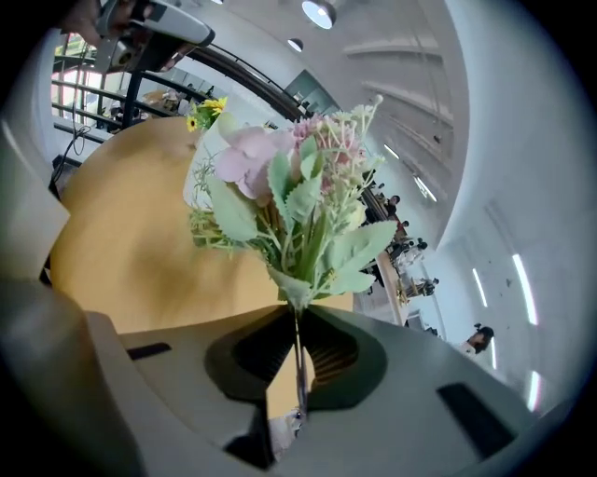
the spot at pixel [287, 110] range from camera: 55.6 centimetres
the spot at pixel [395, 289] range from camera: 137.7 centimetres
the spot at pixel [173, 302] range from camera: 17.8 centimetres
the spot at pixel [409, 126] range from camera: 300.3 centimetres
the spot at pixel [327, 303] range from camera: 43.6 centimetres
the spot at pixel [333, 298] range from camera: 46.9 centimetres
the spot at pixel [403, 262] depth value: 256.4 centimetres
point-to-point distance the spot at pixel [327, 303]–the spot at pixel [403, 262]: 301.7 centimetres
